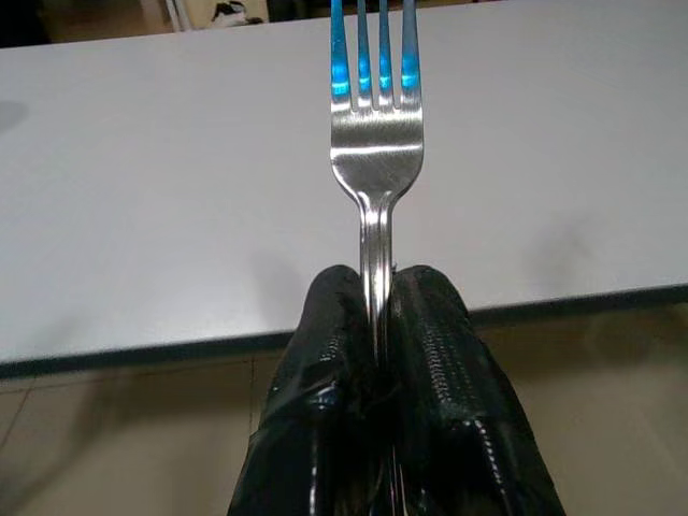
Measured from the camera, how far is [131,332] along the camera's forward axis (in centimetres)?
22.2

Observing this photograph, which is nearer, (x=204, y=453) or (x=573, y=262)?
(x=573, y=262)

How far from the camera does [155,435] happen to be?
33.20 inches

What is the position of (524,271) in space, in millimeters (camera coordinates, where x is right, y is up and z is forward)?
(95, -10, 230)

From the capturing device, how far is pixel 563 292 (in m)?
0.22

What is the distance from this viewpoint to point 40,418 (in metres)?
0.89

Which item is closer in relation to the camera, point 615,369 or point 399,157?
point 399,157

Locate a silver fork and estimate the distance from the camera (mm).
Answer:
(377, 162), 114 mm

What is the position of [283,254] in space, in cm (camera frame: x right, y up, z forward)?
(-3.6, 0.0, 25.7)

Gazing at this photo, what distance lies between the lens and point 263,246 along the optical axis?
0.867ft

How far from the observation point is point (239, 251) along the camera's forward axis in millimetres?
263

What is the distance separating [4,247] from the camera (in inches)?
11.40

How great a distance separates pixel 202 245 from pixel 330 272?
0.20 m

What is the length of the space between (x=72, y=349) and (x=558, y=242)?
0.26m

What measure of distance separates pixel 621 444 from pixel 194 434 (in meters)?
0.80

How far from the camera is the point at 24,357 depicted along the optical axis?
0.22 metres

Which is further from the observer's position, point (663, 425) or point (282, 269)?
point (663, 425)

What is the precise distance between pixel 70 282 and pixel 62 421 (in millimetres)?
812
